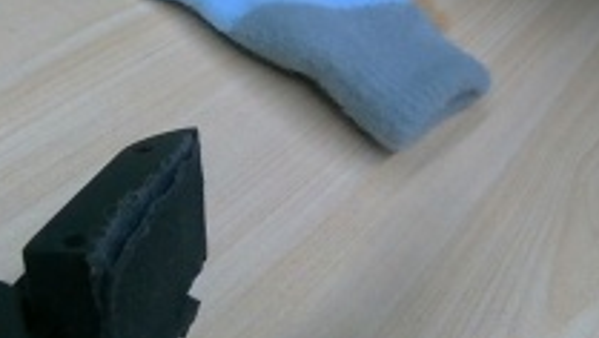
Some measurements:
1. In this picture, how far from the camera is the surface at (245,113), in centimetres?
approx. 19 centimetres
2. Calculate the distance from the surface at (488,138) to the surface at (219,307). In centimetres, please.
approx. 11 centimetres
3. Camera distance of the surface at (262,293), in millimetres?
approx. 156 millimetres
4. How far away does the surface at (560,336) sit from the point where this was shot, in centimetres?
approx. 17 centimetres
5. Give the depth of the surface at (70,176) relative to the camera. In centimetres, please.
approx. 16 centimetres
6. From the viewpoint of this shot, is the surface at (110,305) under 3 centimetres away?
no
